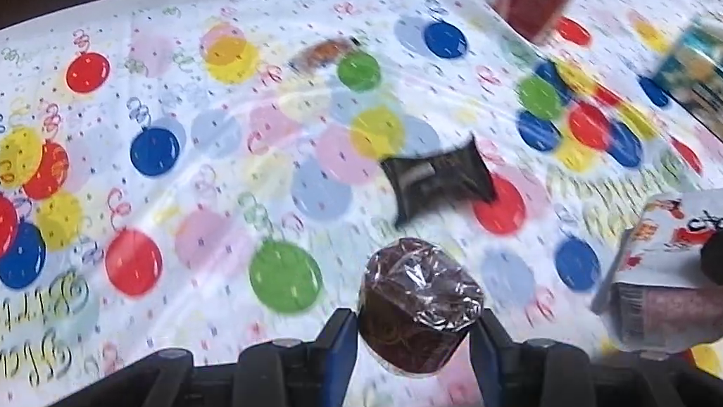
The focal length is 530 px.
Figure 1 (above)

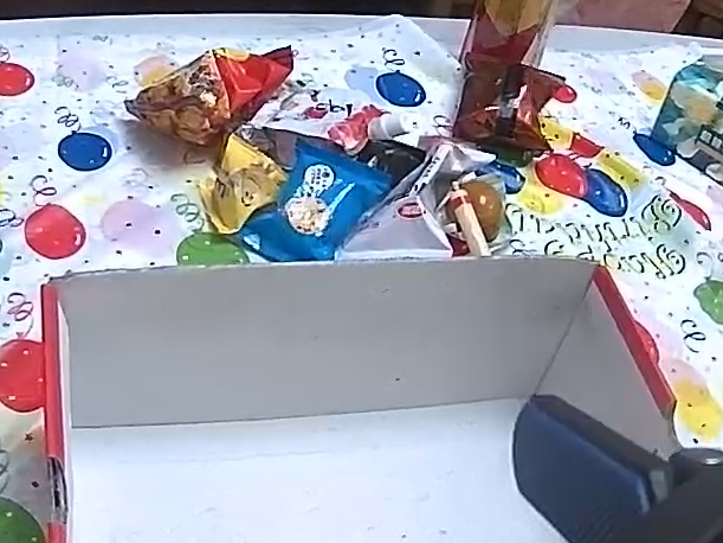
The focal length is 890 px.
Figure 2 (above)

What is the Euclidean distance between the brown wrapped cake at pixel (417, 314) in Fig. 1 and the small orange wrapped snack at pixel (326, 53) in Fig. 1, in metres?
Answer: 0.326
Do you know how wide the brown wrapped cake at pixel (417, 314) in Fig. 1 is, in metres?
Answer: 0.035
